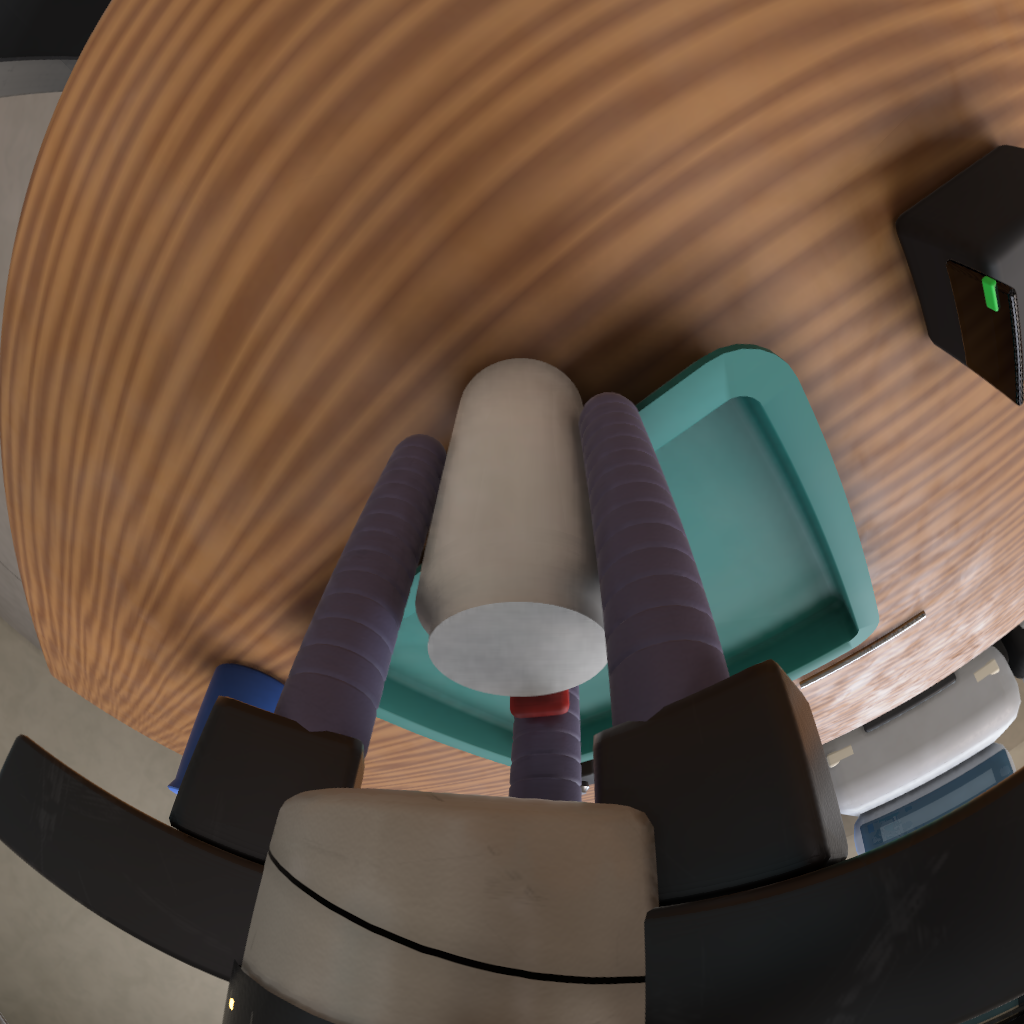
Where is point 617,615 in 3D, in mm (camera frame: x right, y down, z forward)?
(15, 15, 62)

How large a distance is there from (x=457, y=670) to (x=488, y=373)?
0.092 meters

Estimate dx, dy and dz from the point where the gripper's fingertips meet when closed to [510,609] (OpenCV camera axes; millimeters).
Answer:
(-5, 28, -65)

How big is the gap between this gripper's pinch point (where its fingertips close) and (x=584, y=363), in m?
0.043

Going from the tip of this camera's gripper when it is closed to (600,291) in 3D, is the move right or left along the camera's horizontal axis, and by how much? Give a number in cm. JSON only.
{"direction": "right", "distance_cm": 2.3}

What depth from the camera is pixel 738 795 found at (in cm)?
3.3

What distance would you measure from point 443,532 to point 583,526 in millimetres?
28

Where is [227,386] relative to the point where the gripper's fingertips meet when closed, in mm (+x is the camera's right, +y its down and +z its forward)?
(-116, -37, 8)

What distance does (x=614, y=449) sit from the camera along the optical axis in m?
0.093

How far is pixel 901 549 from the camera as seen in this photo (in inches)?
7.88

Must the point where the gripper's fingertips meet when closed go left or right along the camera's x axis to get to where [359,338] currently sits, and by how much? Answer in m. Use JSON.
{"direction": "left", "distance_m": 0.056}

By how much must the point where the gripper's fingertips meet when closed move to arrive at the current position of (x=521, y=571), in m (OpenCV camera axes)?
(-0.003, 0.022, -0.063)

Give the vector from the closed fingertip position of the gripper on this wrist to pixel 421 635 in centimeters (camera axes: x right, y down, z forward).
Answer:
(-5.5, 8.1, 10.4)

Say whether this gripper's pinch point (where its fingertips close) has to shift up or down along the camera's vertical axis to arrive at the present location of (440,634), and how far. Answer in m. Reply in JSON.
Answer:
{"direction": "down", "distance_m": 0.035}

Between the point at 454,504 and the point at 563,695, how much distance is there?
5.0 centimetres

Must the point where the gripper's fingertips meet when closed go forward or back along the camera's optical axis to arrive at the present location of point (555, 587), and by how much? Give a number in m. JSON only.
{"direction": "back", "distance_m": 0.063}

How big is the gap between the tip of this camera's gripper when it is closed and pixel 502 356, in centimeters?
4.0

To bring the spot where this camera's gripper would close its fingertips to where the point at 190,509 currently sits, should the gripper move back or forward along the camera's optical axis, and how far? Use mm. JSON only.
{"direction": "forward", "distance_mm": 50}

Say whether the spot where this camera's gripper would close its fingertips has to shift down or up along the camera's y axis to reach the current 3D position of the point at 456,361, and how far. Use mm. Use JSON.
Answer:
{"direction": "up", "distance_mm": 38}

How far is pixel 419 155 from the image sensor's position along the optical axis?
100 millimetres
